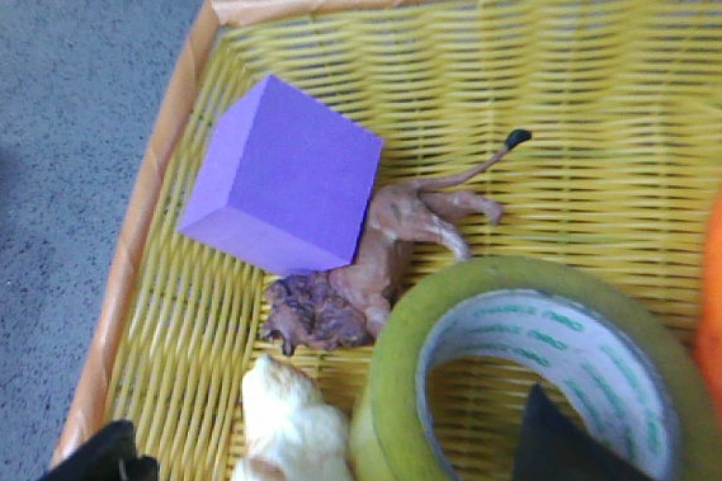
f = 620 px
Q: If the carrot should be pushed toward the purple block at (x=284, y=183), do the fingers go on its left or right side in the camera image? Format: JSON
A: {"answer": "right"}
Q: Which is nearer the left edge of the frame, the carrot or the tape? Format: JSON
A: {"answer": "the tape"}
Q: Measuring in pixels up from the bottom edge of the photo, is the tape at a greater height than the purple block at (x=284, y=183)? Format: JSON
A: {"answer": "no"}
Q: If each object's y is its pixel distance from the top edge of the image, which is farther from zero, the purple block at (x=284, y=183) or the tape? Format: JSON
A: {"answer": "the tape"}
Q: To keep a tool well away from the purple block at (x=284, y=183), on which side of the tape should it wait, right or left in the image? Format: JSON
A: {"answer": "right"}
